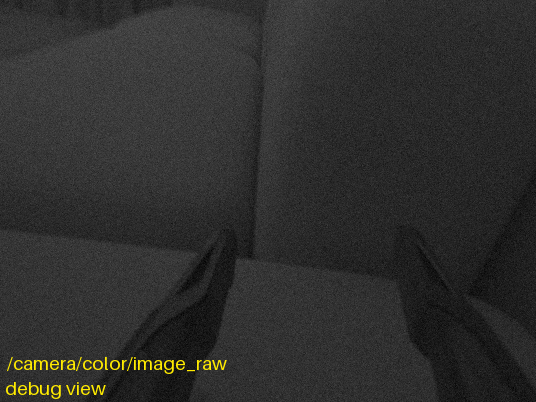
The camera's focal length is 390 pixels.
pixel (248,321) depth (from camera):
30.2 cm
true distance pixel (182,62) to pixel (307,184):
72.4 cm
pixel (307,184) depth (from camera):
43.8 cm
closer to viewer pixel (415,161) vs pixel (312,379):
pixel (312,379)
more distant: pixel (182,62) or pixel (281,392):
pixel (182,62)
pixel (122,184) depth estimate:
51.8 cm
